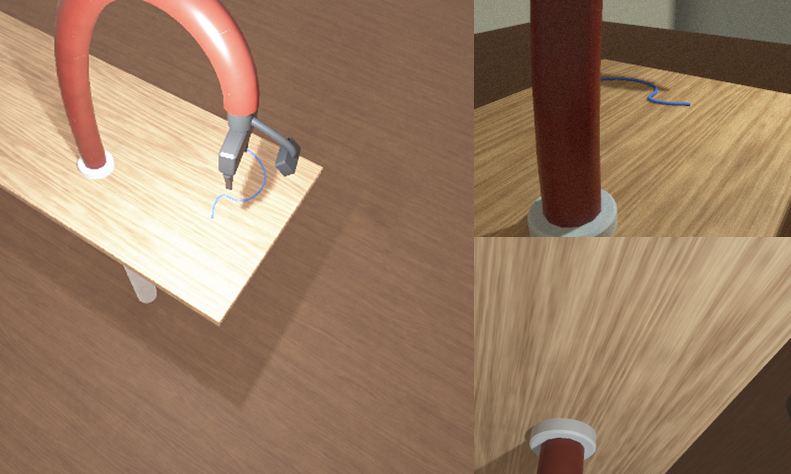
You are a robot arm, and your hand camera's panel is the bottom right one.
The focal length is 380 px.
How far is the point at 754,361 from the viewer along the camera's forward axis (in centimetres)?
41.6

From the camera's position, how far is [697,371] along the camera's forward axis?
42.8cm

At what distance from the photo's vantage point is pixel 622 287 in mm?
333

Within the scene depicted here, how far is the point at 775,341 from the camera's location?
392mm

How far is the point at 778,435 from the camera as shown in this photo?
2.371 m

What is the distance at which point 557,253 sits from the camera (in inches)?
11.94

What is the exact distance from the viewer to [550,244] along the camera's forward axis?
29.6cm

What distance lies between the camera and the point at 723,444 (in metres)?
2.448
